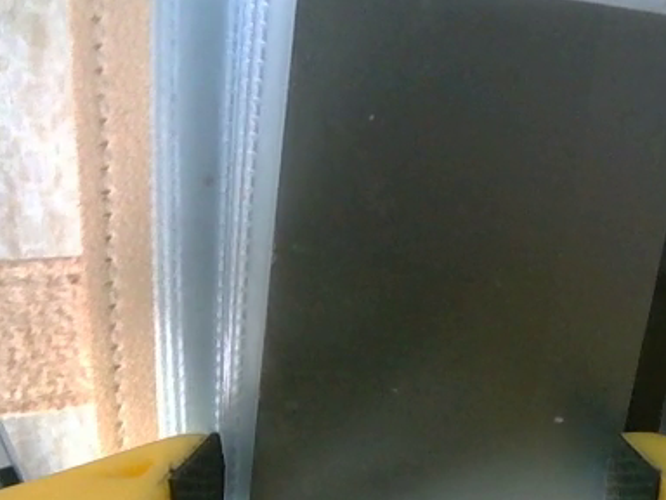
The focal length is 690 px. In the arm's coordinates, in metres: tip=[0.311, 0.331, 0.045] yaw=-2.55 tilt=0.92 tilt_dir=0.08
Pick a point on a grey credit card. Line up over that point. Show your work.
Grey credit card: pixel (448, 289)
Going straight down, the gripper lands at: (417, 466)
Gap right in the picture ≈ 0.005 m
Gap up in the picture ≈ 0.025 m
Picture right, in the arm's axes = (cos(yaw), sin(yaw)) = (cos(-2.55), sin(-2.55)) = (-0.830, -0.558)
Picture up, in the arm's axes = (-sin(yaw), cos(yaw)) = (0.558, -0.830)
Move = gap right × picture right + gap up × picture up = 0.005 × (-0.830, -0.558) + 0.025 × (0.558, -0.830) = (0.010, -0.024) m
Goal = tip + move = (0.311, 0.331) + (0.010, -0.024) = (0.321, 0.307) m
Distance to move = √(0.010² + (-0.024)²) = 0.026 m
Lined up before the move (within 0.02 m)? 0.026 ≥ 0.02, so no
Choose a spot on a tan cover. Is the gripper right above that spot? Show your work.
Tan cover: pixel (110, 132)
Going straight down, the gripper lands at: (417, 466)
Gap right in the picture ≈ -0.019 m
Gap up in the picture ≈ 0.045 m
Picture right, in the arm's axes = (cos(yaw), sin(yaw)) = (cos(-2.55), sin(-2.55)) = (-0.830, -0.558)
Picture up, in the arm's axes = (-sin(yaw), cos(yaw)) = (0.558, -0.830)
Move = gap right × picture right + gap up × picture up = -0.019 × (-0.830, -0.558) + 0.045 × (0.558, -0.830) = (0.041, -0.027) m
Goal = tip + move = (0.311, 0.331) + (0.041, -0.027) = (0.352, 0.304) m
Distance to move = √(0.041² + (-0.027)²) = 0.049 m
Lined up (within 0.02 m)? 0.049 ≥ 0.02, so no
